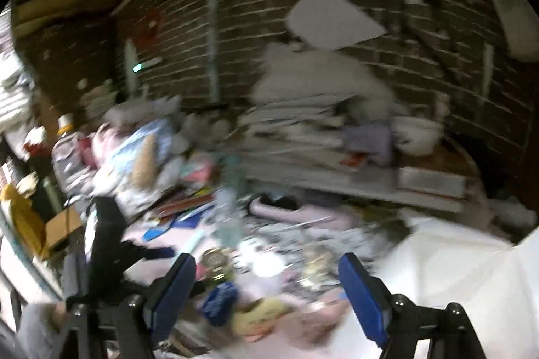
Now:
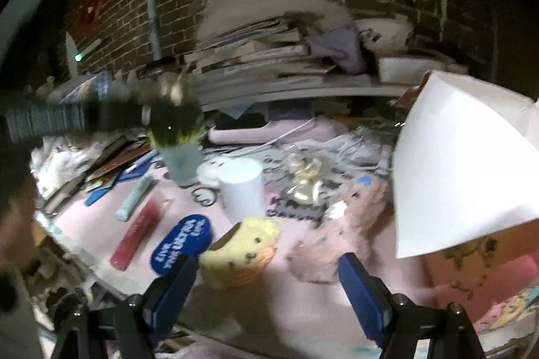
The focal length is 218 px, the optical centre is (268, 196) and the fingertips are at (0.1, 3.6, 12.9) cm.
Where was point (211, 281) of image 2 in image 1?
[235, 328]
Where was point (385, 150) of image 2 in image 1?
[385, 248]
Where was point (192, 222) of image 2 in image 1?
[228, 286]
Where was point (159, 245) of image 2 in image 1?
[205, 301]
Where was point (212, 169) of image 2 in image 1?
[250, 249]
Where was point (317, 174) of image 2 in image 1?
[323, 267]
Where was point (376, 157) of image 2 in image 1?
[375, 254]
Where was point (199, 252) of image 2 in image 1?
[231, 310]
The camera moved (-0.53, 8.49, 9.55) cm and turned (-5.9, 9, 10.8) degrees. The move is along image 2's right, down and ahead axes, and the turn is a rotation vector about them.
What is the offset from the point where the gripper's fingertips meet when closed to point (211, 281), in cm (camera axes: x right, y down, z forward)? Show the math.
Same point in image 1: (235, 328)
Lens distortion: too large to triangulate
Depth ≈ 14.1 cm
Right of the camera ≈ -4.0 cm
Down from the camera ≈ 6.0 cm
From the fingertips = (right, down, depth) - fingertips = (-4.0, 6.0, 14.1) - (0.1, 3.6, 12.9) = (-4.1, 2.4, 1.2) cm
If I closed now, would that point be between the fingertips? no
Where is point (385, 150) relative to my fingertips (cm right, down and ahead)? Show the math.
Same point in image 1: (385, 248)
Lens distortion: too large to triangulate
Depth ≈ 27.2 cm
Right of the camera ≈ 16.6 cm
Down from the camera ≈ -6.5 cm
From the fingertips = (right, down, depth) - fingertips = (16.6, -6.5, 27.2) - (0.1, 3.6, 12.9) = (16.5, -10.1, 14.3) cm
If I closed now, would that point be between the fingertips? no
